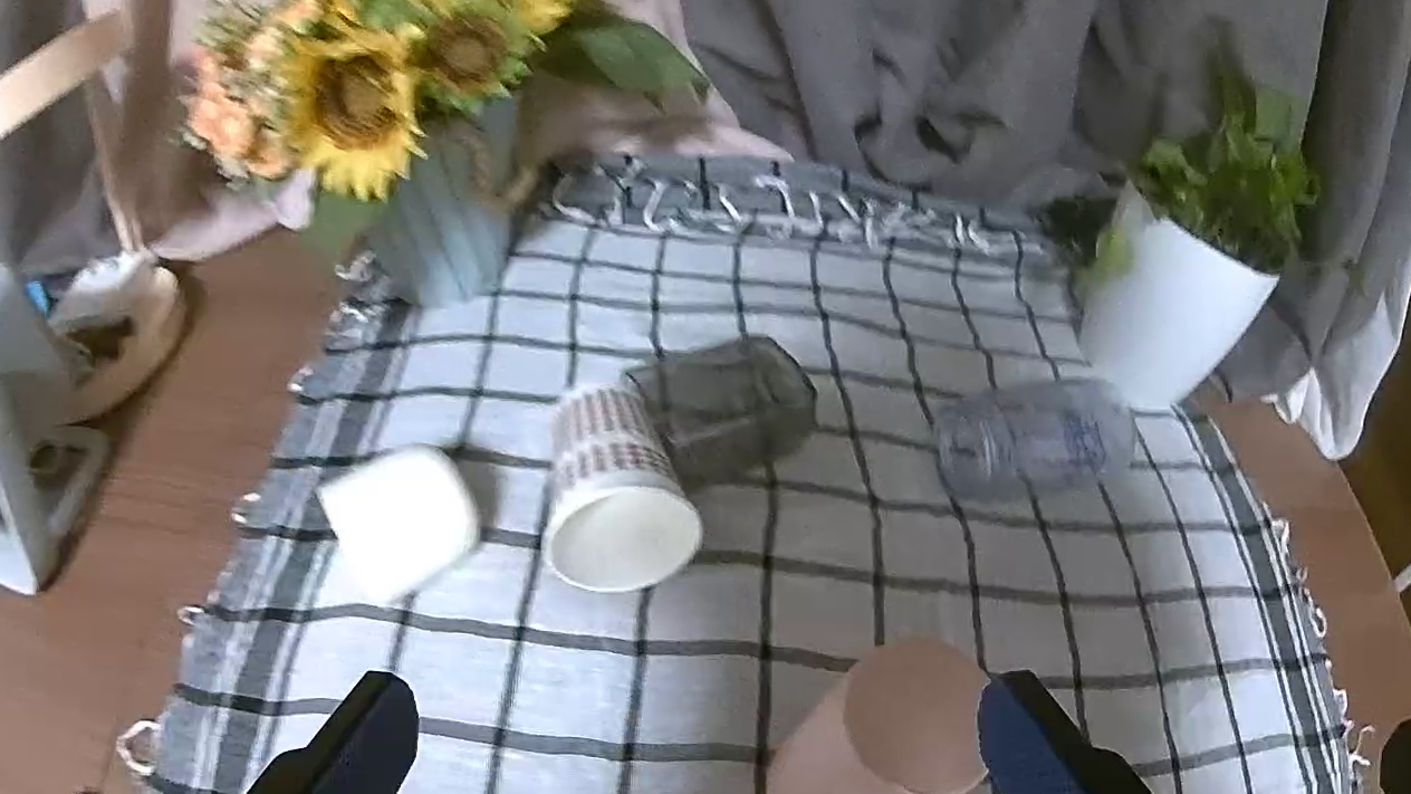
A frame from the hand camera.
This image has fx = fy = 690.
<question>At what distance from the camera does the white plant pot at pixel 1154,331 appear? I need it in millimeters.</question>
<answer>410 mm or so.</answer>
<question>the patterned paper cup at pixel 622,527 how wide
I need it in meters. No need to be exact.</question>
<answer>Approximately 0.06 m.</answer>
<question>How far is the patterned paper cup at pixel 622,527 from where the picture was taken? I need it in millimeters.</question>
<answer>Approximately 310 mm.</answer>
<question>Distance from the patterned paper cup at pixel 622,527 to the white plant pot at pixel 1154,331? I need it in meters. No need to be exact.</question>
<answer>~0.40 m</answer>
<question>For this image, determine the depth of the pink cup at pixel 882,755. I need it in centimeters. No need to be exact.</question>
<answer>Looks like 19 cm.</answer>
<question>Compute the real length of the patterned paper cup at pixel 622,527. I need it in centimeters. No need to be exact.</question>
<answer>My estimate is 10 cm.</answer>
